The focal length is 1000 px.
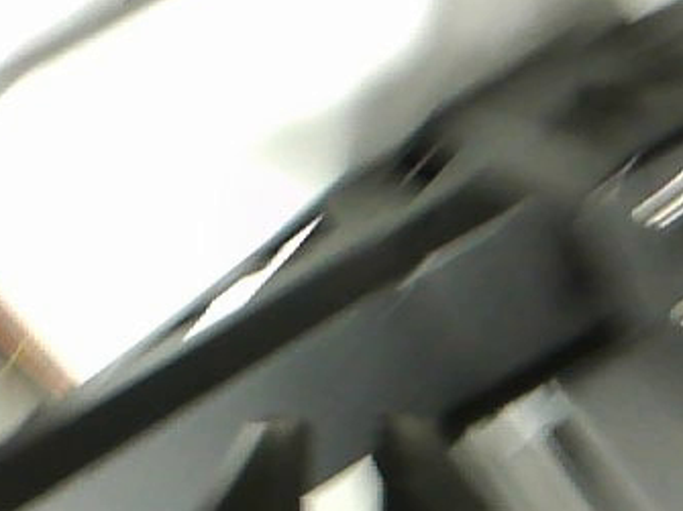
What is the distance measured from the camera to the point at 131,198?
25.6 cm

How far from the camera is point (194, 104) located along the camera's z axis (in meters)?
0.248

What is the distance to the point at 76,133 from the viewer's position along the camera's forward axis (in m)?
0.242

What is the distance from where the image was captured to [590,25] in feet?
0.903

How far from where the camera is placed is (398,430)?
0.113m

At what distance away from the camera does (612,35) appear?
0.279 meters

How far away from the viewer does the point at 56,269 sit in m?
0.260

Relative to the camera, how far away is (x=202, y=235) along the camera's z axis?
10.57 inches

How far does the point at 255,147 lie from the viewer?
10.23 inches
